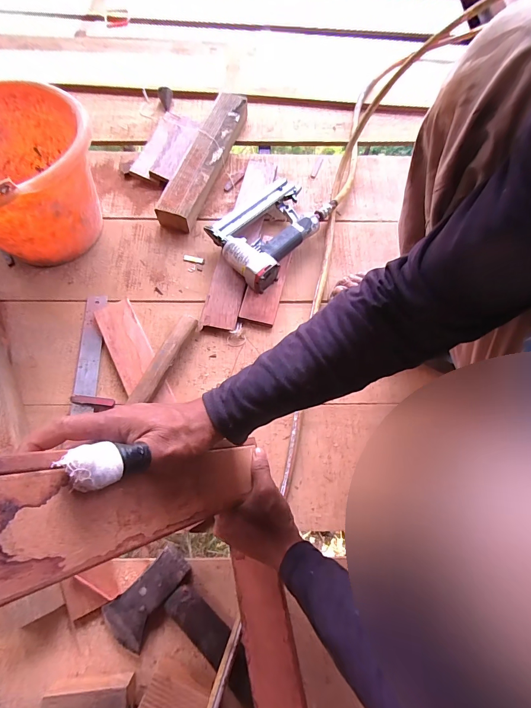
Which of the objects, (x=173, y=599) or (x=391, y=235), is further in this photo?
(x=391, y=235)

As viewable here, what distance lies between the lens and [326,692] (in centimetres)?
42.9

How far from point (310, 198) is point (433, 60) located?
0.573 meters

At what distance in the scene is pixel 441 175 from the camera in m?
0.264

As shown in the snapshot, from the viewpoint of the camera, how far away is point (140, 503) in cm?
26.3

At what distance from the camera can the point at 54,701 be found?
15.38 inches

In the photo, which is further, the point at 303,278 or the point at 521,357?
the point at 303,278

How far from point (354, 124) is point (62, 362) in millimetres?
825

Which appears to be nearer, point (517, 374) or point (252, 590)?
point (517, 374)

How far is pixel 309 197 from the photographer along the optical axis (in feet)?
2.399

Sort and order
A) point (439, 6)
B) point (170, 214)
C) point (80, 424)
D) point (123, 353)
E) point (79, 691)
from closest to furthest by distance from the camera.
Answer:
point (80, 424) → point (79, 691) → point (123, 353) → point (170, 214) → point (439, 6)

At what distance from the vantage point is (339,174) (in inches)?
28.22

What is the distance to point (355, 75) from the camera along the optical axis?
1.135 m

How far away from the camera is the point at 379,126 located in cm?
81.6

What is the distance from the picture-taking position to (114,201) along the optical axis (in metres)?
0.722

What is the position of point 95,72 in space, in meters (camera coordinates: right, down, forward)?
(-0.499, -0.825, 0.975)

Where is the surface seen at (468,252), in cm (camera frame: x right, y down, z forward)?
(14.2, -7.1, 23.4)

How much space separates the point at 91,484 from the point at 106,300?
489 millimetres

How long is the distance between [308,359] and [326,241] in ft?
1.444

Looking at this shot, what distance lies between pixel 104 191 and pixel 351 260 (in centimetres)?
56.4

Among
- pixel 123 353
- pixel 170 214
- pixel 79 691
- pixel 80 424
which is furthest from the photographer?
pixel 170 214

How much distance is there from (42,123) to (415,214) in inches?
26.36

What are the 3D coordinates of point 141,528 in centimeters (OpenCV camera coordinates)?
(-9.6, 13.5, 25.8)
